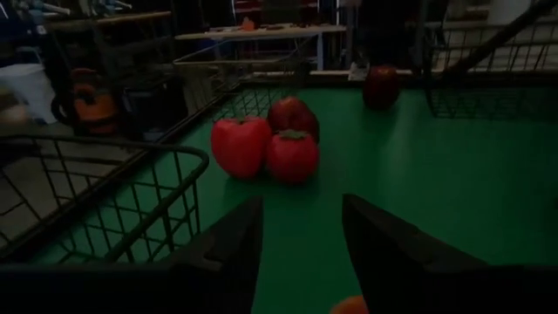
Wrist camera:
| depth of the basket at x=90, y=212 | 13.6 inches |
| the dark apple at x=380, y=90 - width | 2.6 inches |
| estimated depth of the dark apple at x=380, y=90 | 20.8 inches |
